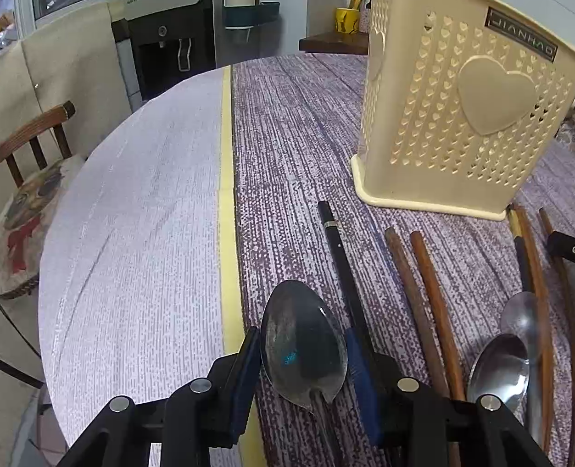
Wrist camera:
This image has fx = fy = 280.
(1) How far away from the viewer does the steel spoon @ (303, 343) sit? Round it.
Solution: Roughly 10 centimeters.
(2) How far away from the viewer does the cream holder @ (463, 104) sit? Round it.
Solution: Roughly 12 centimeters.
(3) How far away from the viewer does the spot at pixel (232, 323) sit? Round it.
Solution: Roughly 13 centimeters.
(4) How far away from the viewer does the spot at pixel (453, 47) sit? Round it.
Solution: Roughly 10 centimeters.
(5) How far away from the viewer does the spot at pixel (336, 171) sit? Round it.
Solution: Roughly 21 centimeters.
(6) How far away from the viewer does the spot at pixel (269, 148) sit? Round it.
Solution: Roughly 24 centimeters.
